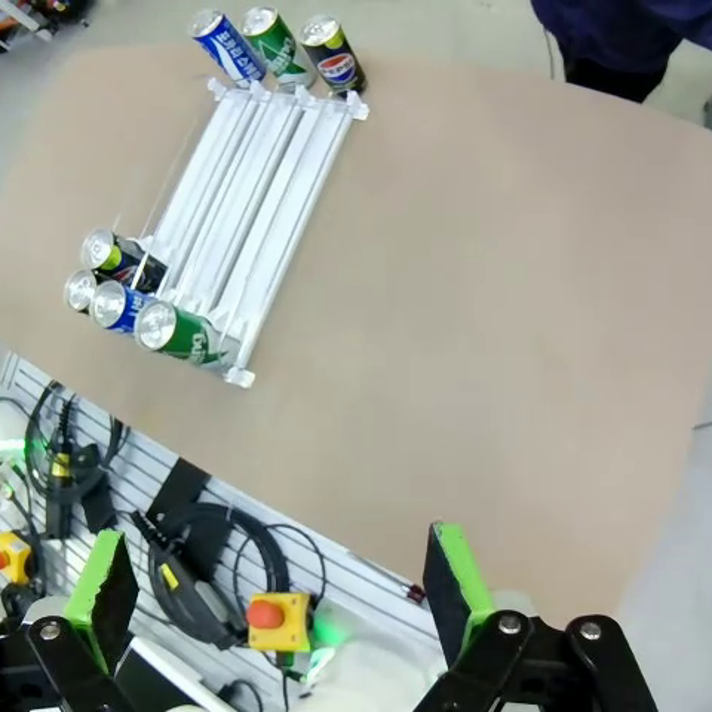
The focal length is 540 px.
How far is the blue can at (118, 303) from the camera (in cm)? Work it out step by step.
Actual size ≈ 4.7 cm
Edge pixels: (108, 328), (126, 287)
Apparent size = √((126 − 108)² + (328 − 287)²) = 45 px
Distance from the camera = focal length × actual size / apparent size = 540 × 4.7 / 45 = 56.4 cm
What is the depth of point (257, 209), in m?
0.656
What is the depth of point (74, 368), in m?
0.756
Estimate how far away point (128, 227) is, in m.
0.754
